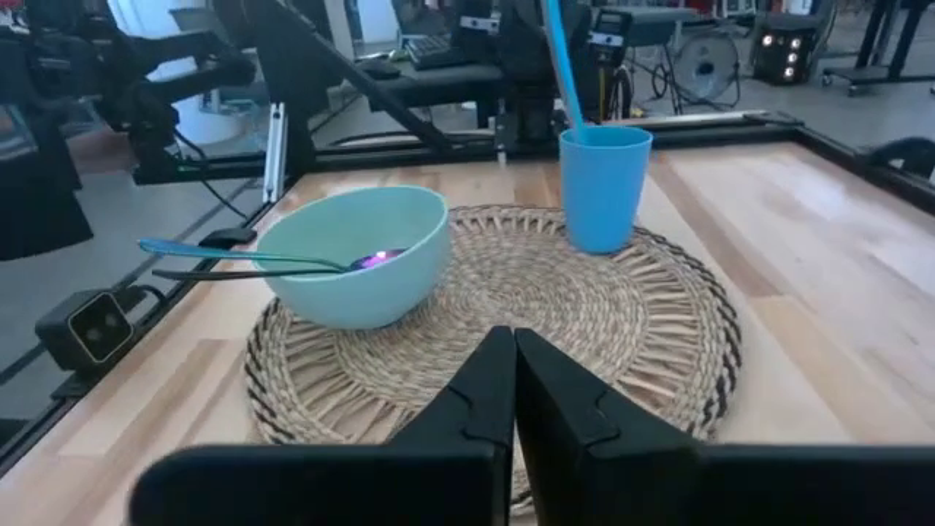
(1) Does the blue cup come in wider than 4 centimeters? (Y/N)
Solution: Y.
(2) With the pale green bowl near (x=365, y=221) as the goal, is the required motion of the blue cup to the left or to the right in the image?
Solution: Left.
